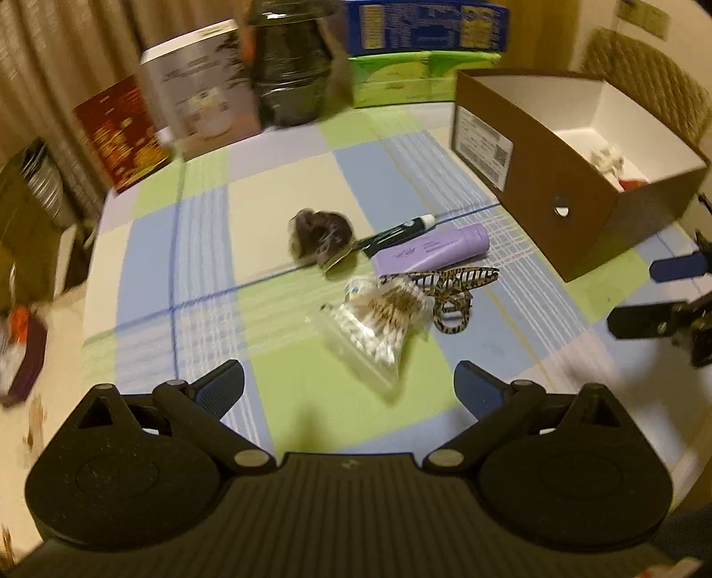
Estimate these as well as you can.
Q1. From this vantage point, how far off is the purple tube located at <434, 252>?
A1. Approximately 29.2 cm.

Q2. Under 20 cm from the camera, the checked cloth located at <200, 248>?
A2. No.

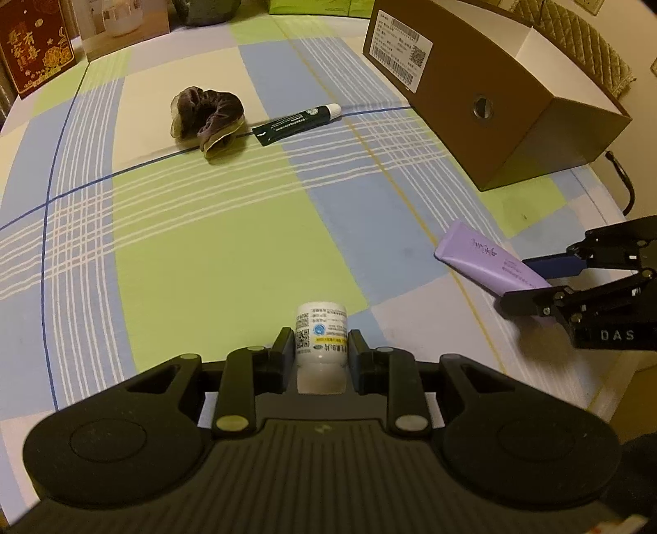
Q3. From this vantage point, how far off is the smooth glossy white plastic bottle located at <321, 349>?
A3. Approximately 13.9 cm.

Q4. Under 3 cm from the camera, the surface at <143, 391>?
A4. No.

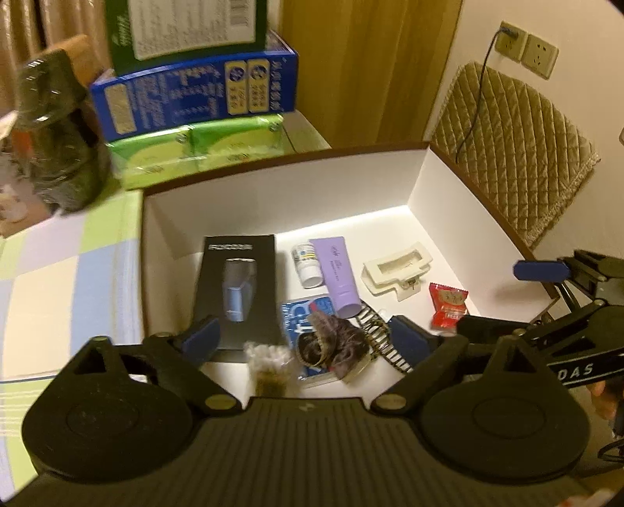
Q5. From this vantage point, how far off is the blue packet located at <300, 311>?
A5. Approximately 27.4 cm.

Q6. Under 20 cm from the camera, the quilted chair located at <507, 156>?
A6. No.

